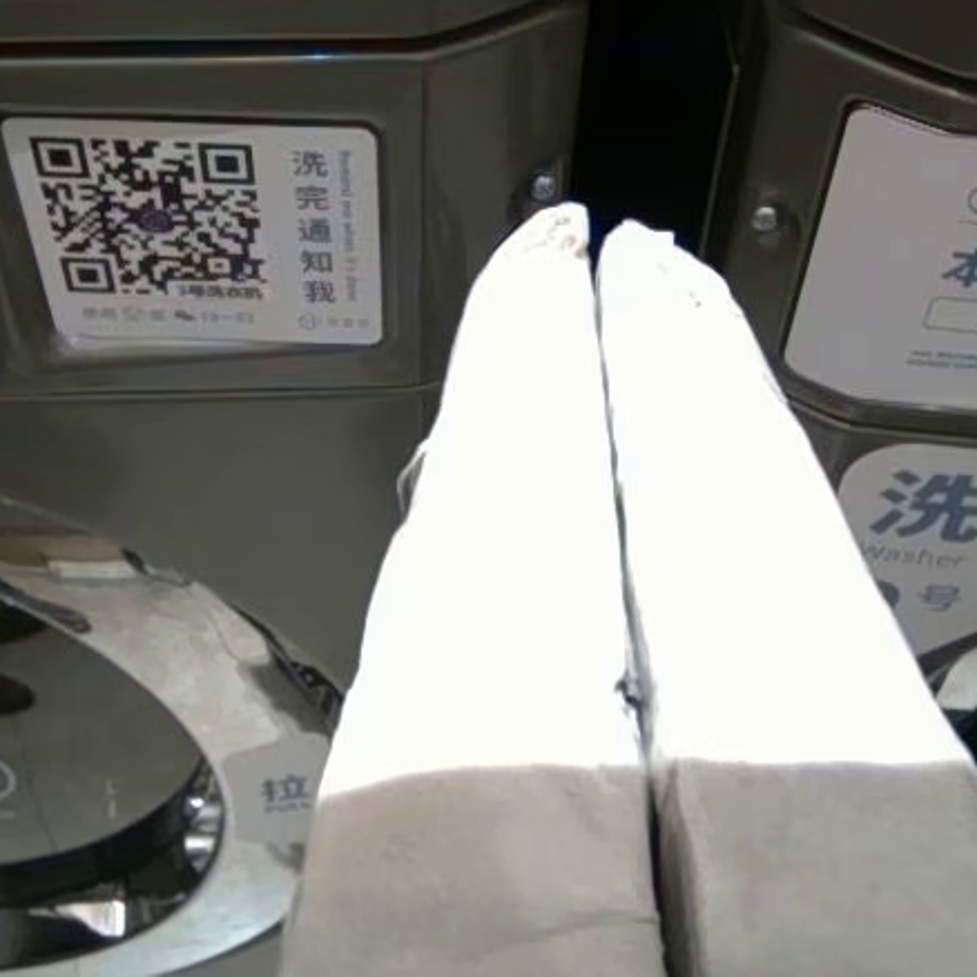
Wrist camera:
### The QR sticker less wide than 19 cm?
Yes

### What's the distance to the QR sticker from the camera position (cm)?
41

